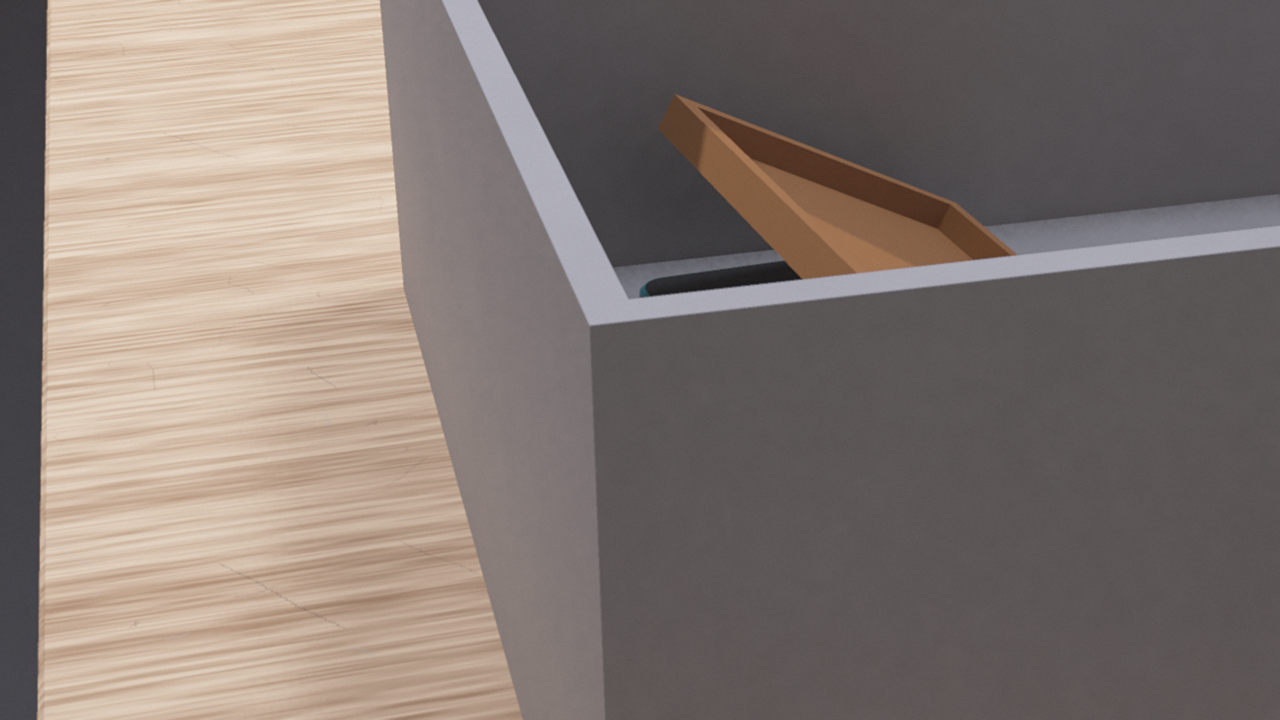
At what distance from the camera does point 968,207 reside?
808mm

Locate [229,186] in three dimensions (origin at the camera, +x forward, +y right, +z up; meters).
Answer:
(0.879, -0.173, 0.073)

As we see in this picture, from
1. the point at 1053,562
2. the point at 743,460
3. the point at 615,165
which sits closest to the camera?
the point at 743,460

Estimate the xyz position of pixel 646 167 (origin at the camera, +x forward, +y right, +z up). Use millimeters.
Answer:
(772, 2, 71)

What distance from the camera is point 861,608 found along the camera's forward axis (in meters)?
0.393

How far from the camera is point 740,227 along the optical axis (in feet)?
2.595

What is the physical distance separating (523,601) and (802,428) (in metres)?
0.151

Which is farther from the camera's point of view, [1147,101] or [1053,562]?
[1147,101]

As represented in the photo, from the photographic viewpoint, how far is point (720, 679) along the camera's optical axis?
1.291ft

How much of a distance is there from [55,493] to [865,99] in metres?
0.327

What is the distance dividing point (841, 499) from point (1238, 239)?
8.7cm

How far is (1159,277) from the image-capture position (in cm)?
37.5

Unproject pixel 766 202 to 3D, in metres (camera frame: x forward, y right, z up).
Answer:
(0.651, 0.039, 0.049)

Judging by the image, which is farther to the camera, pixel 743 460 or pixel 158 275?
pixel 158 275

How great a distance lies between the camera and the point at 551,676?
46.7 centimetres

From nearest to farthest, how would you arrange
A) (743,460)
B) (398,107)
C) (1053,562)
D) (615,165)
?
1. (743,460)
2. (1053,562)
3. (398,107)
4. (615,165)

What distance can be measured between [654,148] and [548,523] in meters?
0.348

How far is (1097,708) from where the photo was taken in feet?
1.366

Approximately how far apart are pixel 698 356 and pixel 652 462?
2.2 cm

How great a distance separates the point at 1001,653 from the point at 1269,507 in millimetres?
59

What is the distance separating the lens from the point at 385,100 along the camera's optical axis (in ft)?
3.188

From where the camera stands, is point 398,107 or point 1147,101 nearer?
point 398,107

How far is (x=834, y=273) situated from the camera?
1.995 ft
